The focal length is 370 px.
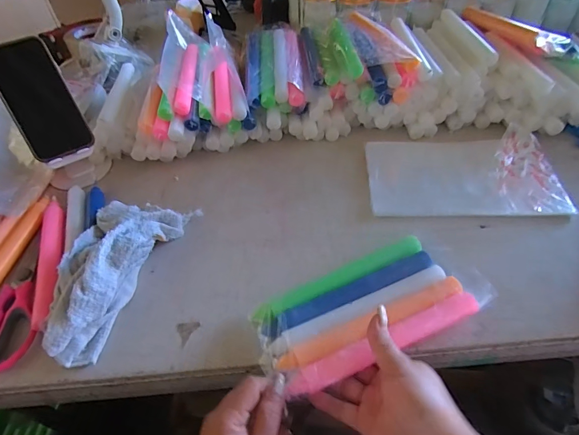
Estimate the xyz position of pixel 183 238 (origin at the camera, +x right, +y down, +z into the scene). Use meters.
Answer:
(-0.140, 0.028, 0.486)

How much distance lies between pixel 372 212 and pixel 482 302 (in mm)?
174

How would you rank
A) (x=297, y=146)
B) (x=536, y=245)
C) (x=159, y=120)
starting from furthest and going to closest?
(x=297, y=146)
(x=159, y=120)
(x=536, y=245)

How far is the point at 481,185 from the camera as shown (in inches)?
20.29

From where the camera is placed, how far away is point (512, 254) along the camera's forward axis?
43.1 centimetres

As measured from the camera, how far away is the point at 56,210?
0.516 meters

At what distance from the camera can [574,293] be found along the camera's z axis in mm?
398

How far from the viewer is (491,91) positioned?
589mm

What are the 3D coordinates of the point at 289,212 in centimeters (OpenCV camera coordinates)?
(0.0, -0.8, 50.6)

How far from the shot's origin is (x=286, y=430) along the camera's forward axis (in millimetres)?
332

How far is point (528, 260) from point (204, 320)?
14.85 inches

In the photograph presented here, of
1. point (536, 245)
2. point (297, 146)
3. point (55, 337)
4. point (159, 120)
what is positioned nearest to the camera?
point (55, 337)

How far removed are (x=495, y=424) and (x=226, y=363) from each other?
786mm

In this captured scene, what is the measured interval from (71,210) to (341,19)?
0.578m

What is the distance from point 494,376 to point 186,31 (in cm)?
99.3

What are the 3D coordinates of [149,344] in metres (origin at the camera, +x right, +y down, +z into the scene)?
(-0.149, 0.135, 0.390)

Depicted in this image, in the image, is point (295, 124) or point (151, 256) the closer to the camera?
point (151, 256)

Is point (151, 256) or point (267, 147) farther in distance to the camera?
point (267, 147)

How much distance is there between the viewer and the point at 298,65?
24.36 inches

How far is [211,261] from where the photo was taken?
460 mm

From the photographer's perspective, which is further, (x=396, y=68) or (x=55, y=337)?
(x=396, y=68)

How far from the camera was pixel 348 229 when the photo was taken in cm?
47.9

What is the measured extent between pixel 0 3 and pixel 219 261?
1.259 m
